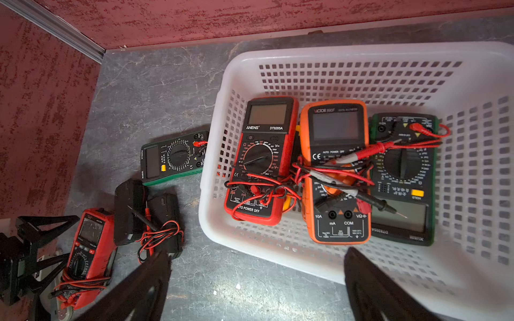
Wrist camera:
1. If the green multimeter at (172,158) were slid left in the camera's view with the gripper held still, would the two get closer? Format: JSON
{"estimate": "no"}
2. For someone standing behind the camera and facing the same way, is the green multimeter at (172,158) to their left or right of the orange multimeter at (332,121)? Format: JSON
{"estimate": "left"}
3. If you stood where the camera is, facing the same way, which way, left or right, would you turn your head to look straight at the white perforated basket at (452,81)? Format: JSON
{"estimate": "right"}
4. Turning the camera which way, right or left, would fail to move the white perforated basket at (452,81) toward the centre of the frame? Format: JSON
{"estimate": "left"}
